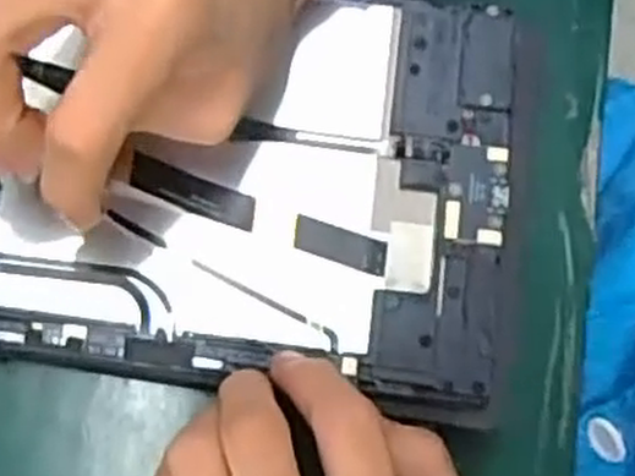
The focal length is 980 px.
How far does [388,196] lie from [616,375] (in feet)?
0.428

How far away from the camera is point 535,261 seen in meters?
0.364

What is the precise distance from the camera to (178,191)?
1.131ft

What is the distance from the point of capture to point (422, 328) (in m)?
0.344

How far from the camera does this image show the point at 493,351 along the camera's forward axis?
0.345m

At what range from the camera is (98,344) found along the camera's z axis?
0.335 metres

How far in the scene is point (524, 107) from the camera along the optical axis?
36.7 centimetres

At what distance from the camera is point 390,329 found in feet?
1.126

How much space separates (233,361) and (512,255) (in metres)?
0.108

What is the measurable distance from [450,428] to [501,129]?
0.361 ft

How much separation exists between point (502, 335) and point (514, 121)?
0.079m

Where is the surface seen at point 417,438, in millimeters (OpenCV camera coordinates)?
(32, 64, 313)

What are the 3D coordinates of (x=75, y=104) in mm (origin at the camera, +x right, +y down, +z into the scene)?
(-66, -36, 263)

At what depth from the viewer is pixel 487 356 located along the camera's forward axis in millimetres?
343

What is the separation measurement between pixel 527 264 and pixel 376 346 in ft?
0.214

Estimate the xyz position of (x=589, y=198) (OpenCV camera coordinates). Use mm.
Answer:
(106, -16, 392)

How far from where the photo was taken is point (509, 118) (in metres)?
0.363
